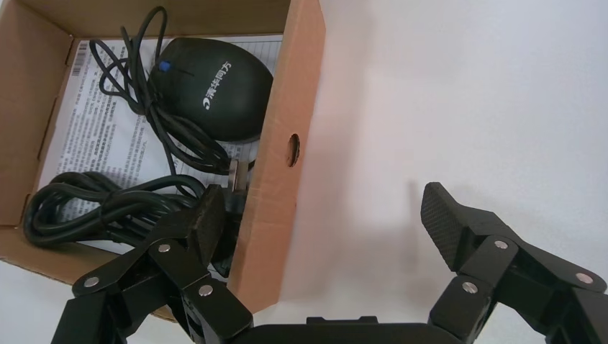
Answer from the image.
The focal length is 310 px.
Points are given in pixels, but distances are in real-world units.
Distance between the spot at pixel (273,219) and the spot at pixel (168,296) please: 7 centimetres
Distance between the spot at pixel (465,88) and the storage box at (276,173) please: 11 centimetres
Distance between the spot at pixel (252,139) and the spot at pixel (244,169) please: 2 centimetres
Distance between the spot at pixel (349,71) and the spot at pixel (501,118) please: 9 centimetres
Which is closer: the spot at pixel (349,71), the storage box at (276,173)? the storage box at (276,173)
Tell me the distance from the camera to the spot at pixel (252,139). 20 centimetres
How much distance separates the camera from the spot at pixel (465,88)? 17 centimetres
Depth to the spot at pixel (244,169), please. 20 centimetres
